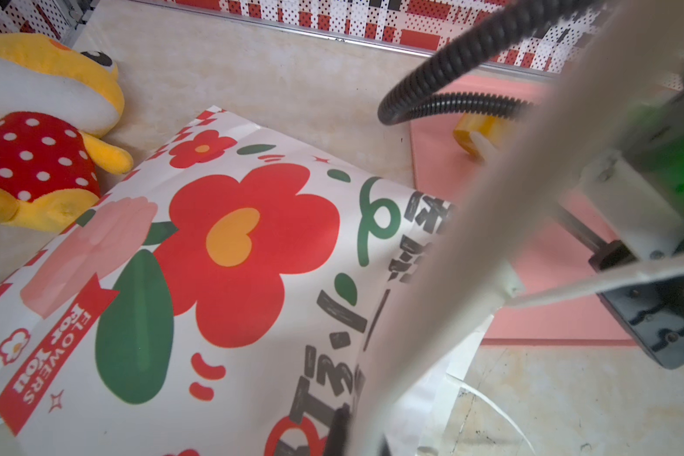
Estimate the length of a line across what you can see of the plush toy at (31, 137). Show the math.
Actual size: about 16.8 cm
Edges: (23, 33), (38, 229)
Size in pixels = sqrt((38 - 23)^2 + (229 - 33)^2) = 197 px
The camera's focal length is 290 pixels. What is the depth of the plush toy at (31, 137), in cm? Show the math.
Distance = focal length * actual size / size in pixels = 290 * 16.8 / 197 = 24.7 cm
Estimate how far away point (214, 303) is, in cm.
15.5
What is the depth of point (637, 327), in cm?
17.3
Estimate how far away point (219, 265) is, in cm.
16.1
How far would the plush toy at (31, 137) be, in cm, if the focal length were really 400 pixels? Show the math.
Distance = focal length * actual size / size in pixels = 400 * 16.8 / 197 = 34.1 cm
